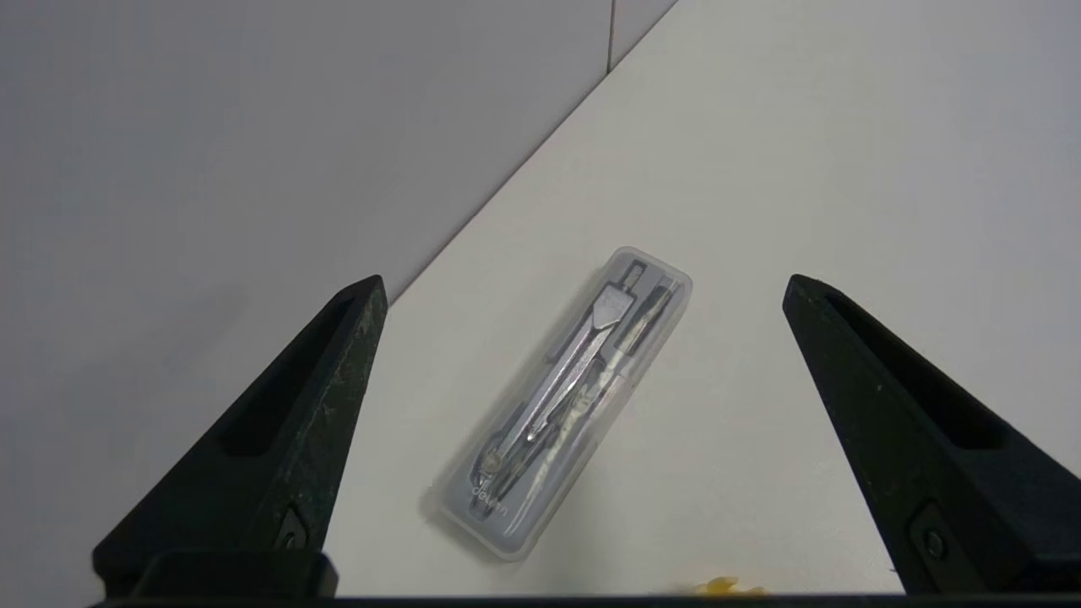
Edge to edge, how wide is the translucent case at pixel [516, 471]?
3.8 cm
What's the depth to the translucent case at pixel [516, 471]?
20.7 cm
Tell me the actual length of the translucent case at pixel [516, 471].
13.4 cm
